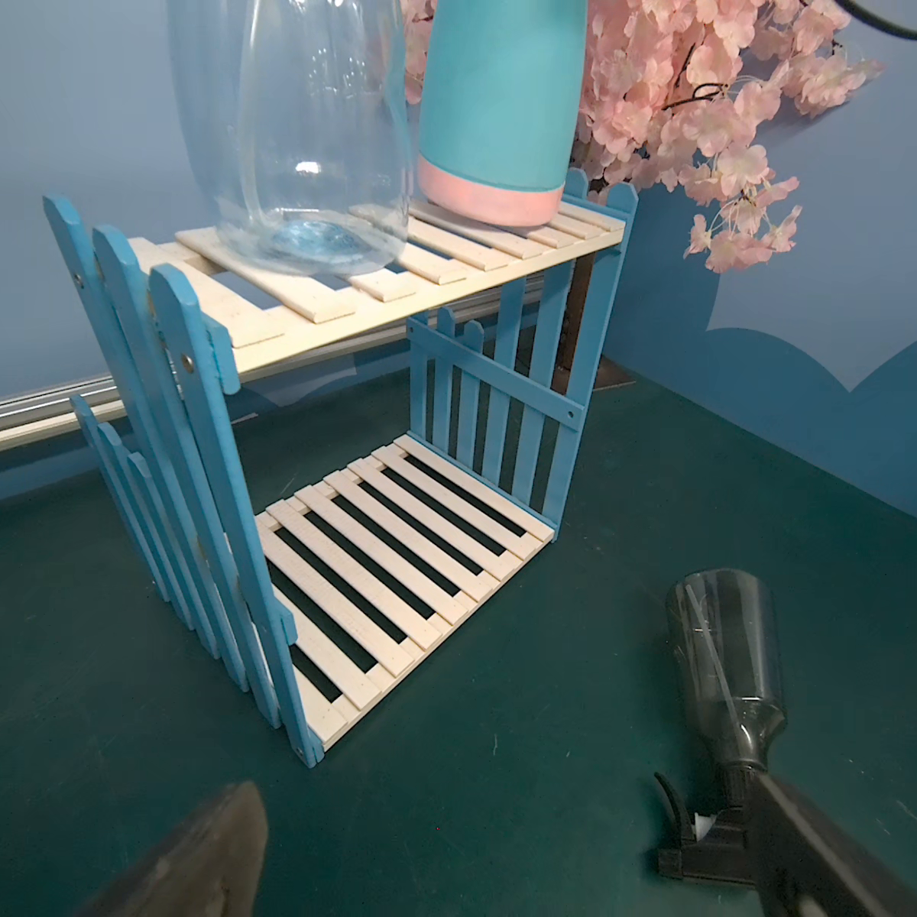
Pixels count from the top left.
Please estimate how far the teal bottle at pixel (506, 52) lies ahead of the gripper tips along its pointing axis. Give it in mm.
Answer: 220 mm.
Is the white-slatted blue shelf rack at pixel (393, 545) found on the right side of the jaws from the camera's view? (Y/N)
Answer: N.
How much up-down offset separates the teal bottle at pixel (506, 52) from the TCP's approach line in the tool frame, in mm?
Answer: 146 mm up.
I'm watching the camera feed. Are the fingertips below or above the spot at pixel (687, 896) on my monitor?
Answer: Above.
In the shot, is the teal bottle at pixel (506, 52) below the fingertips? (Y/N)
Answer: N.
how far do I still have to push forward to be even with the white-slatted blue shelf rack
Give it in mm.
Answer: 319 mm.
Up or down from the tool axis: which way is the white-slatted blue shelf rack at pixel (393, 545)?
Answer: Down.
